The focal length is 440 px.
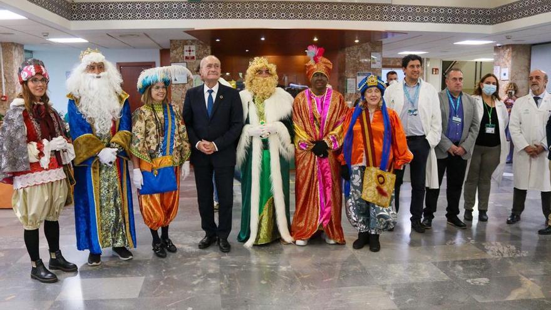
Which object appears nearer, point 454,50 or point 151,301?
point 151,301

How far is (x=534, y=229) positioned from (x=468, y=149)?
1.14 metres

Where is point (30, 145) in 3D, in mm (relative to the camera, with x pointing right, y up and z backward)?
(-1765, 68, -3168)

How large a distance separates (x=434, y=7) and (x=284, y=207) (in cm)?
556

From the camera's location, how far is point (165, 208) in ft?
12.5

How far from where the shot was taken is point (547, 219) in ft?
15.3

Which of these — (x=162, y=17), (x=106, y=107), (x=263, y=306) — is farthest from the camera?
(x=162, y=17)

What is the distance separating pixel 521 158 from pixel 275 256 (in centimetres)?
302

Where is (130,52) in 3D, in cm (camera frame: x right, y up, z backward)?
(-354, 251, -1073)

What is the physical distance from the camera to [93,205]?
3.54 metres

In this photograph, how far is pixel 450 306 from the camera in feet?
9.62

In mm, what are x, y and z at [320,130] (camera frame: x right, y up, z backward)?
(408, 222, -3996)

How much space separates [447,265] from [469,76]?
16.6m

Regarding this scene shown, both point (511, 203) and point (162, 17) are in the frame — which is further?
point (162, 17)

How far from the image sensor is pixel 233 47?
8.41m

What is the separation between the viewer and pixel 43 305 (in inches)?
117

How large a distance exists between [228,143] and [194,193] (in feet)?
9.37

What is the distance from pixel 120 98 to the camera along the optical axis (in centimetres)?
364

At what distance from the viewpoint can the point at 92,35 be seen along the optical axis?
318 inches

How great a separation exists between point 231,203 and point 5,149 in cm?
182

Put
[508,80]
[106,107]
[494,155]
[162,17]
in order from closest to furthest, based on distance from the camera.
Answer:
[106,107]
[494,155]
[162,17]
[508,80]

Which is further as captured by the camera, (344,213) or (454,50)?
(454,50)

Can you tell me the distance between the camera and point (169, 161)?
3.72 metres
